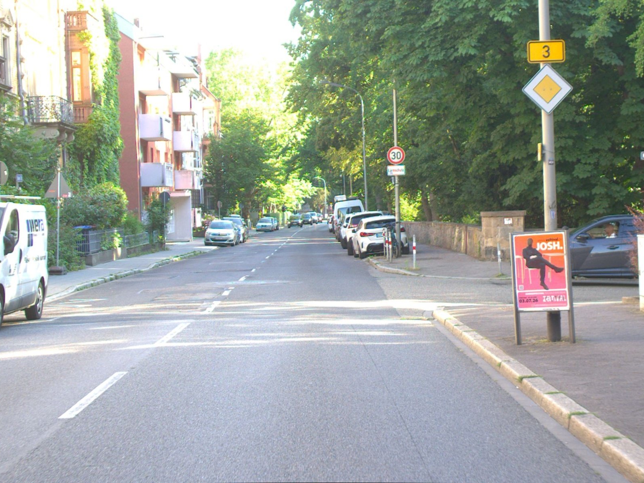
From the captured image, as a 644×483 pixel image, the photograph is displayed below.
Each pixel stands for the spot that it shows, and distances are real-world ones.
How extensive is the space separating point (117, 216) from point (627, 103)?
63.0 ft

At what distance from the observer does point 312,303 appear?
25231 mm

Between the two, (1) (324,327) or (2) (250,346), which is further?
(1) (324,327)

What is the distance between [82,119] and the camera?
171 feet

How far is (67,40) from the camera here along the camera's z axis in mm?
54858

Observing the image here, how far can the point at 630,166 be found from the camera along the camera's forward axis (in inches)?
1989

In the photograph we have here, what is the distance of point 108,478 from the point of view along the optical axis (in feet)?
26.5

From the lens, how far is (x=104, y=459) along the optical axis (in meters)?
8.74

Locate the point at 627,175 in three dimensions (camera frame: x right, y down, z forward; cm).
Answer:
(963, -208, 4349)

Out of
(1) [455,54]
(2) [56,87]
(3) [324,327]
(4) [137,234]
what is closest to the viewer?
(3) [324,327]

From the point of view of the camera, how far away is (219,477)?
322 inches

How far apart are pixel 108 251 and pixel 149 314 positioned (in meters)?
27.1

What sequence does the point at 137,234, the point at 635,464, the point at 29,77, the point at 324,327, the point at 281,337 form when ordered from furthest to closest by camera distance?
1. the point at 137,234
2. the point at 29,77
3. the point at 324,327
4. the point at 281,337
5. the point at 635,464

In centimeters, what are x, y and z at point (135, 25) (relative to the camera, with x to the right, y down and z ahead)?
(-1063, -1225, 7868)

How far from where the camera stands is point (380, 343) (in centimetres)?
1707

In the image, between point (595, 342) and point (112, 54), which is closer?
point (595, 342)

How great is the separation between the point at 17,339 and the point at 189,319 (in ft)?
10.5

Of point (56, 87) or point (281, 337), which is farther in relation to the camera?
point (56, 87)

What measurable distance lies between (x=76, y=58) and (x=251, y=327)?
3958cm

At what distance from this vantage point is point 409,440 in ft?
31.4

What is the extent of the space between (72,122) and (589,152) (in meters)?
18.8

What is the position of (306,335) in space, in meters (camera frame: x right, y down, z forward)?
(-0.21, 1.23, 18.00)

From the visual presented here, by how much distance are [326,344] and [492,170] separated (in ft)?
94.5
